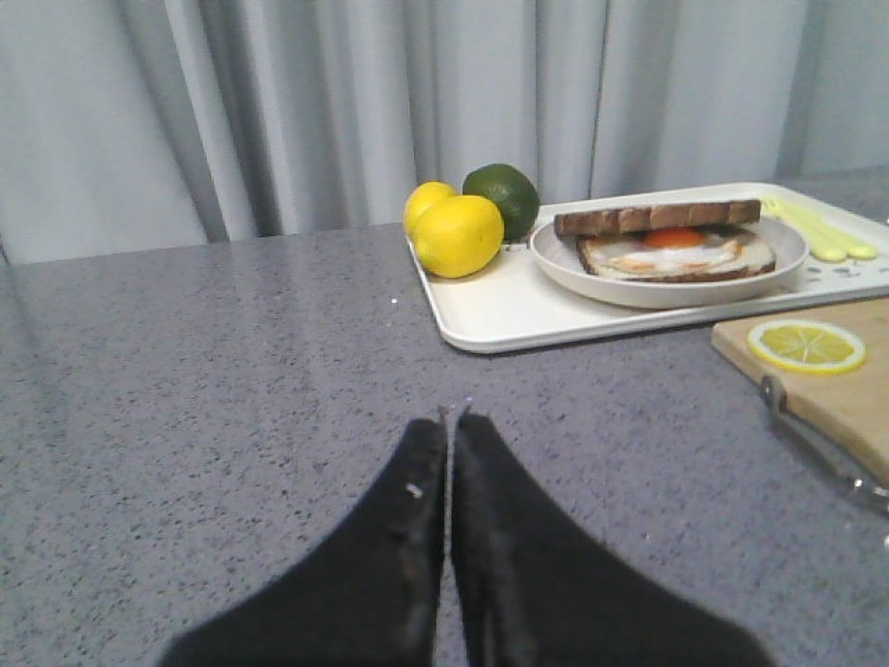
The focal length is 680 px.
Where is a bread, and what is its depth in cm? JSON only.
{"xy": [634, 218], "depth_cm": 48.8}
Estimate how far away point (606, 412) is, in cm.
36.8
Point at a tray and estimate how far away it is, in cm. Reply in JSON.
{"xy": [504, 309], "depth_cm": 49.8}
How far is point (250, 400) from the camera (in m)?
0.411
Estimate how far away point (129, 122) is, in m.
0.630
